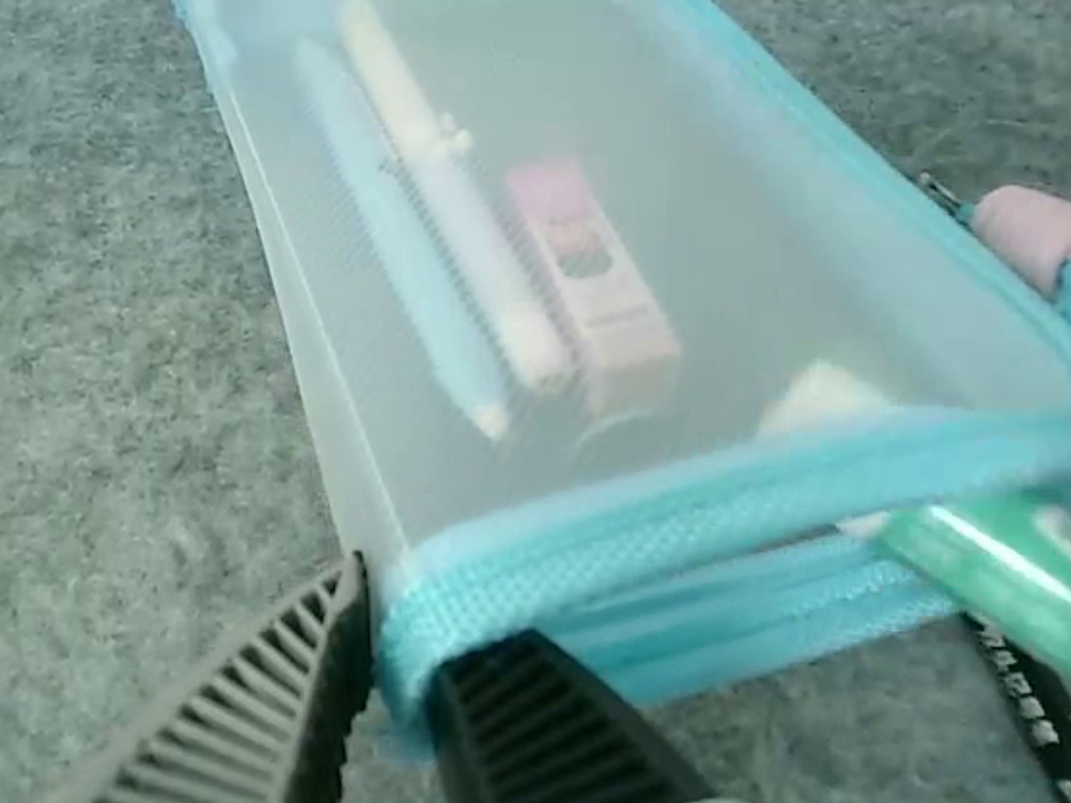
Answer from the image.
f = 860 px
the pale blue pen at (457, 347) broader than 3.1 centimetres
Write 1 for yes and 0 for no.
0
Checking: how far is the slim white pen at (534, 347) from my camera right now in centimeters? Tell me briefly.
In this image, the depth of the slim white pen at (534, 347) is roughly 18.0 centimetres.
